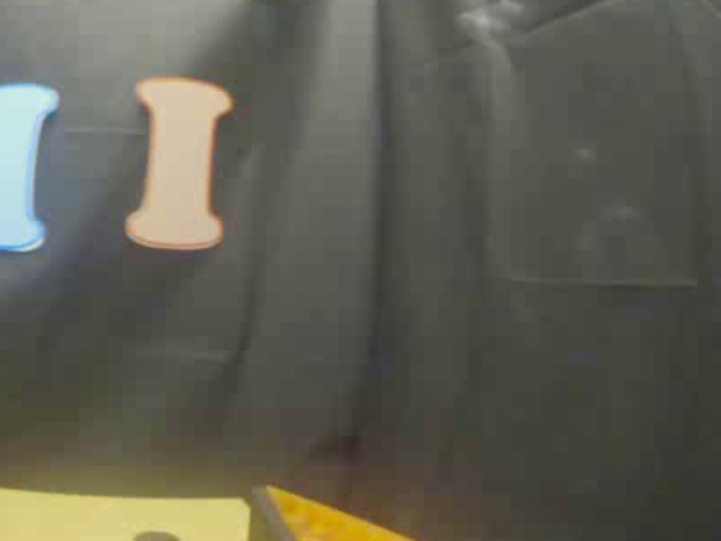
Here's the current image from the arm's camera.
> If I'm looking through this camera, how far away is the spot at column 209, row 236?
about 82.5 centimeters
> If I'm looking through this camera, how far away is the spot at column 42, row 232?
about 72.2 centimeters
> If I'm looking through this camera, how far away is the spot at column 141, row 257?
about 77.9 centimeters
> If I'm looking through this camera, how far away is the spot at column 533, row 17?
about 78.5 centimeters
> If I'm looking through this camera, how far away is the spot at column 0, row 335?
about 68.4 centimeters
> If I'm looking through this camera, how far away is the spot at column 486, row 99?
about 84.7 centimeters
